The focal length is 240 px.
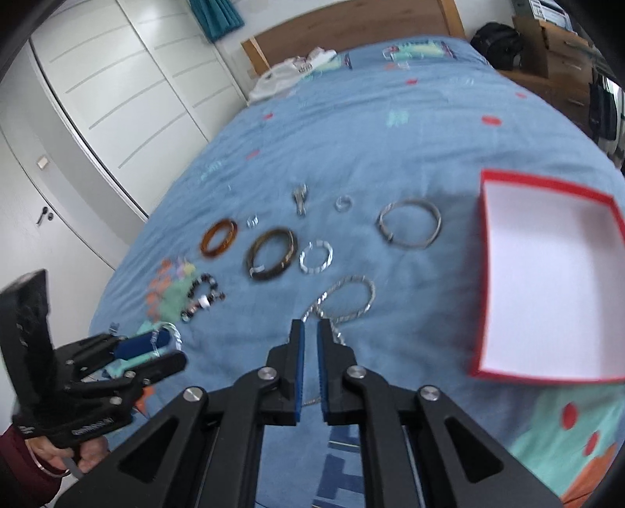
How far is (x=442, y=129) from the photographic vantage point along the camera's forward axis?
12.91 inches

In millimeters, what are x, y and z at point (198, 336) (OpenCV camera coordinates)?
(-144, 95, 278)

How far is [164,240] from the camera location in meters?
0.486

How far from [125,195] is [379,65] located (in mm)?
1408

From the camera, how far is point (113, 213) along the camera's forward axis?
1136 mm

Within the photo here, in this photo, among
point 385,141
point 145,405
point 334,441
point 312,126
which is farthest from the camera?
point 312,126

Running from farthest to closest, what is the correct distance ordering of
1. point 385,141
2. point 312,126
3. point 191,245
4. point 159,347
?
1. point 312,126
2. point 191,245
3. point 385,141
4. point 159,347

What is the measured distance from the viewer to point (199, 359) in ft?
0.840

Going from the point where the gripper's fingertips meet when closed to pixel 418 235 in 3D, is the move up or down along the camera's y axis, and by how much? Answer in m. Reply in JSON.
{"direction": "up", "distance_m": 0.064}

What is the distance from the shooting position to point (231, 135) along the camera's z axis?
2.734 feet

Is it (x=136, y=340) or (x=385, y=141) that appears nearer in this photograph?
(x=136, y=340)

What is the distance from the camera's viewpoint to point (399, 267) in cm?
21.4

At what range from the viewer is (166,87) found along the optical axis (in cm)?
100.0

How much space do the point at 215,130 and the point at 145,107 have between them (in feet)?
1.947

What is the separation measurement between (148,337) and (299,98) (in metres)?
0.988

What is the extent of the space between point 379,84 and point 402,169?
56.3 cm

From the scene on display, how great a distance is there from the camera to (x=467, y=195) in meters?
0.226

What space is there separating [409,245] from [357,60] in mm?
1286

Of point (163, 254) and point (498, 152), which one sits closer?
point (498, 152)

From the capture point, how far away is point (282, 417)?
0.066 meters

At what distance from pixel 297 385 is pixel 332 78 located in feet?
4.106

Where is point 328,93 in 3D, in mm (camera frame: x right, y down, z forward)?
(72, -623, 717)

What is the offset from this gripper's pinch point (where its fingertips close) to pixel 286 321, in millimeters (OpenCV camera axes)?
(-24, 22, 107)

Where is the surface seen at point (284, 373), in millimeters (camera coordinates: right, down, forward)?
(-9, 39, 78)

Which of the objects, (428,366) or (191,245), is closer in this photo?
(428,366)

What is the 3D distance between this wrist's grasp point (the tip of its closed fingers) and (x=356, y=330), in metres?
0.083

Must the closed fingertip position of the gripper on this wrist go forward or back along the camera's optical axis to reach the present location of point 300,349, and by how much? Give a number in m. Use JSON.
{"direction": "back", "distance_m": 0.032}
